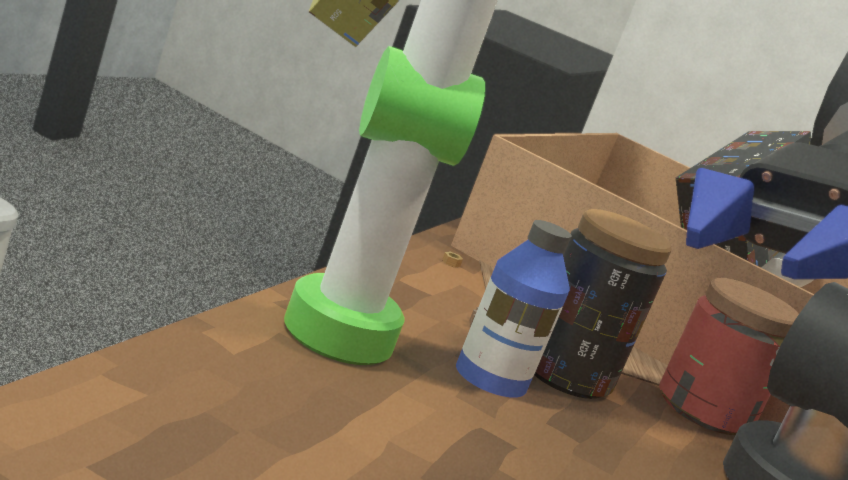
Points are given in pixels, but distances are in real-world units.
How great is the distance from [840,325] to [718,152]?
362 mm

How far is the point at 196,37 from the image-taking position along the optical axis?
15.243ft

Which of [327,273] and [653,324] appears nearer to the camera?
[327,273]

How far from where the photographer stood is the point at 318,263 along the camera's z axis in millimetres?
3012

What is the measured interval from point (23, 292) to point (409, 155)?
2.071 metres

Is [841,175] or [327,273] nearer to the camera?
[841,175]

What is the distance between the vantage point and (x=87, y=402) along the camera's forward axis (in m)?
0.701

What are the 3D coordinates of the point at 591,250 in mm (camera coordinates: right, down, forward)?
(128, 8, 934)

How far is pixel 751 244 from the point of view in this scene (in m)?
1.124

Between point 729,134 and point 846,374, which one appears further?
point 729,134

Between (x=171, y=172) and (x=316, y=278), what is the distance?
2990 millimetres

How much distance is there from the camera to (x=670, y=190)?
1399mm

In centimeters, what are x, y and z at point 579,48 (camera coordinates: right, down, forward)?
(40.6, -50.0, 318.6)

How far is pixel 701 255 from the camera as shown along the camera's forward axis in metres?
1.079

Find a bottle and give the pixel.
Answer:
(517, 313)

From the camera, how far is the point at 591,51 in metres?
3.218

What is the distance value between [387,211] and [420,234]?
1.194 ft

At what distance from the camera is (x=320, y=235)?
147.44 inches
